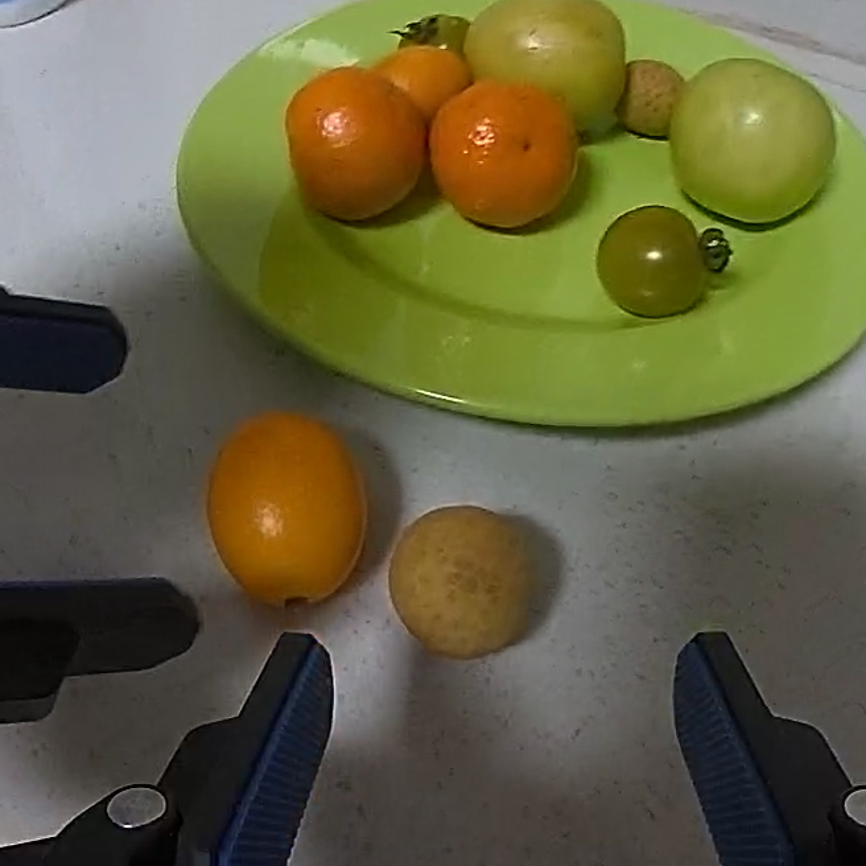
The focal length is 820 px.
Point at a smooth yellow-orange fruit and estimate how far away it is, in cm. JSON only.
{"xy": [281, 498], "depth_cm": 14.6}
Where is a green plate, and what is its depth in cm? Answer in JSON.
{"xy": [428, 306], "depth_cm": 19.9}
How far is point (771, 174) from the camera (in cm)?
21.0
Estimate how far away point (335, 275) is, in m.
0.201
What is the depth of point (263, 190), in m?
0.218
